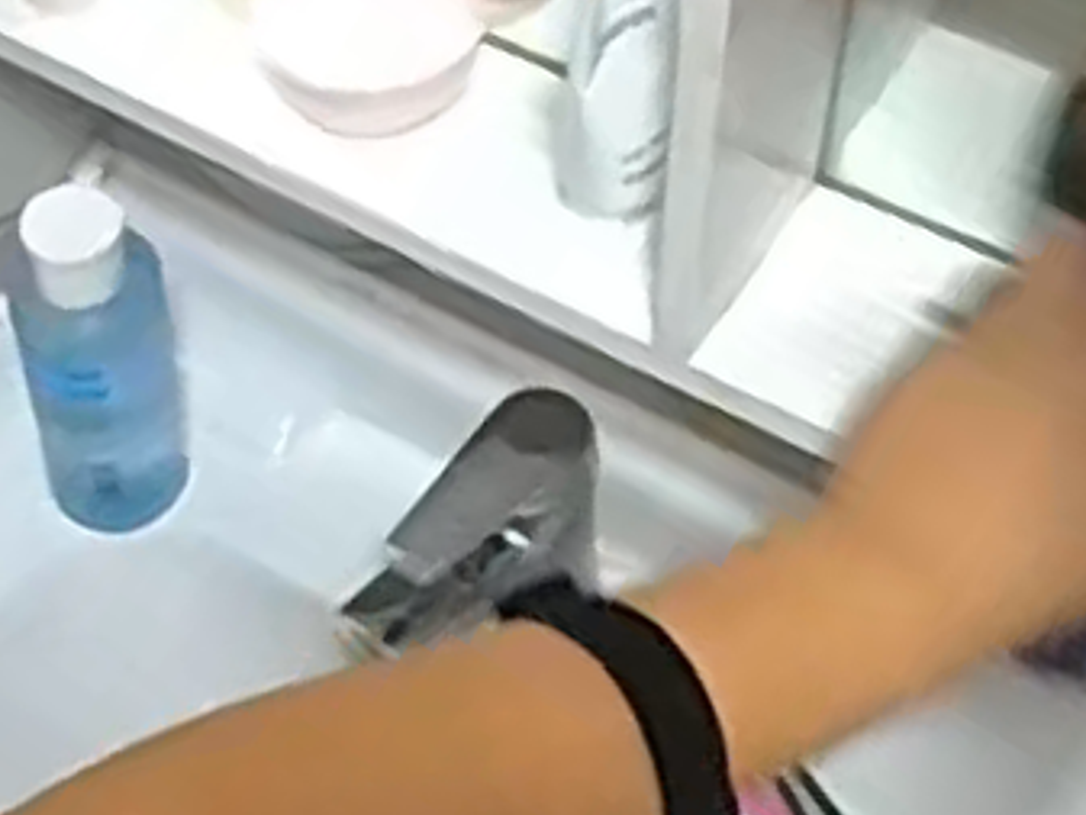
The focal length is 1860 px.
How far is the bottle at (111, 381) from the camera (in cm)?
84.4
